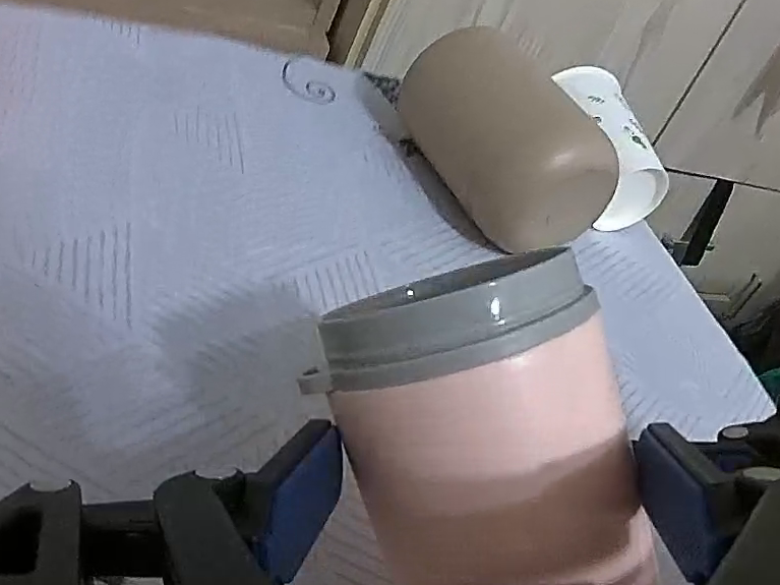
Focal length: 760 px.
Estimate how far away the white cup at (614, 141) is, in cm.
45.5
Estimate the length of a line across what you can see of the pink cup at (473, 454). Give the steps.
True size ≈ 5.0 cm
Edges: (358, 482), (624, 419)
Size in pixels = sqrt((624 - 358)^2 + (482 - 419)^2) = 273 px
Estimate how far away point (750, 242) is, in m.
1.15
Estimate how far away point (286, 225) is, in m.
0.31
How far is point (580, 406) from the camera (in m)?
0.13
